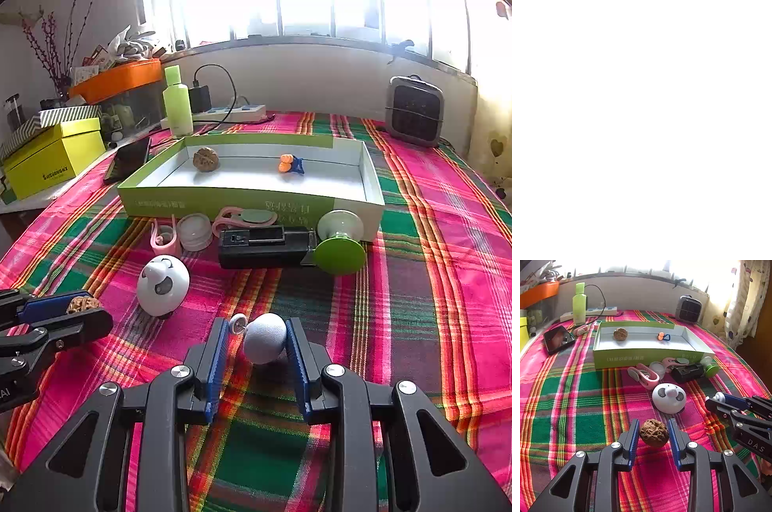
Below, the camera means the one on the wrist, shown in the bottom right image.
* **true distance the spot at pixel (622, 457) to the walnut at (654, 433) (centimeters):** 3.9
* **more distant: the spot at pixel (570, 435) or the green-and-white box at (646, 358):** green-and-white box at (646, 358)
* **the spot at pixel (710, 313) farther than the spot at pixel (638, 386) by (centimeters):** 45.1
* **camera-to-walnut at (654, 433) distance (centimeters):** 9.9
